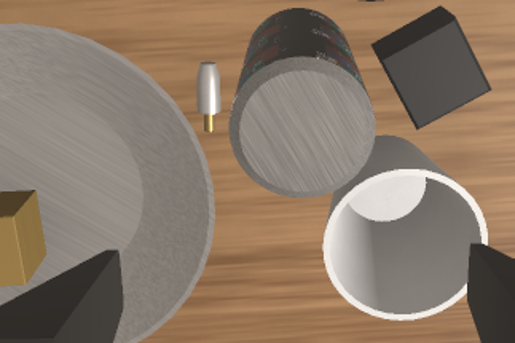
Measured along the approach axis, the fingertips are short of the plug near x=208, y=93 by 9.4 in.
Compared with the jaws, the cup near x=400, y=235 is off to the right.
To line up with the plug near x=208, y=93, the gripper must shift left.
